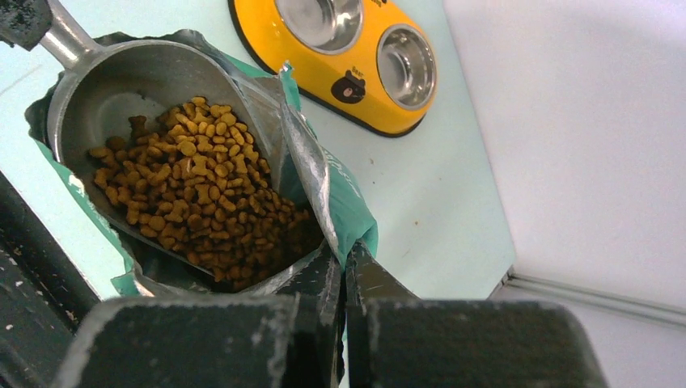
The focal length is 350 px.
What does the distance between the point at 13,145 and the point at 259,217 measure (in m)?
0.312

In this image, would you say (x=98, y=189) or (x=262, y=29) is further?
(x=262, y=29)

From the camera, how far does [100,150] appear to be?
141 millimetres

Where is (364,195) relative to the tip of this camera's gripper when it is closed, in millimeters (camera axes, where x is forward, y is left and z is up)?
(410, -30, 18)

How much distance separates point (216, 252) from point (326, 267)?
7.4 cm

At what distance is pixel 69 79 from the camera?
12.2 centimetres

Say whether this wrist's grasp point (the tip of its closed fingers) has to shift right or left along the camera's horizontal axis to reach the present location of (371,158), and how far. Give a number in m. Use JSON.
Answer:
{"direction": "right", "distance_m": 0.043}

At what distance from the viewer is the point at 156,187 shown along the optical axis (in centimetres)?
14.8

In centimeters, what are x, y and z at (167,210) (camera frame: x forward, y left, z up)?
(14.7, 7.6, -0.6)

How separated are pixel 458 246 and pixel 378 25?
449 mm

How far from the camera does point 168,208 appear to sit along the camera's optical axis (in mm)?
147

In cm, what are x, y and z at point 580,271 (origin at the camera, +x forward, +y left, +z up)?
(75.2, -51.2, -16.5)

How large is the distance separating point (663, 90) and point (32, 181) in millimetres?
798

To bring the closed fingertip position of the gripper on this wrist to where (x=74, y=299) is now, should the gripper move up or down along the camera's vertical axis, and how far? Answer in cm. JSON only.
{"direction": "down", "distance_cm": 8.7}

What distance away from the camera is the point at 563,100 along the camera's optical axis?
60.9 cm

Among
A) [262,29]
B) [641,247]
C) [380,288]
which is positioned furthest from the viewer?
[641,247]

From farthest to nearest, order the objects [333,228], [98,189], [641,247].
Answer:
[641,247] > [98,189] > [333,228]

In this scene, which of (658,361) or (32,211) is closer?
(32,211)

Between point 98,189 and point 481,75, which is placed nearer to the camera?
point 98,189

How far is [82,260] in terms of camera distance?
0.343m

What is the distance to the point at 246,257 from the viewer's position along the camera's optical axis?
15.2cm

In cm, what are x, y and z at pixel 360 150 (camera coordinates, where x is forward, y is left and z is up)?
(55.4, -2.3, 7.1)

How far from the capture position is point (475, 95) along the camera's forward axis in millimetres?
720

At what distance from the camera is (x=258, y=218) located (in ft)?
0.515

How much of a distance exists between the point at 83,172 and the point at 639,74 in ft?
2.260

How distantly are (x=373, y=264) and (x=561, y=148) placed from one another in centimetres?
69.0

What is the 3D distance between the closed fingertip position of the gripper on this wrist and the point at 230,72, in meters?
0.088
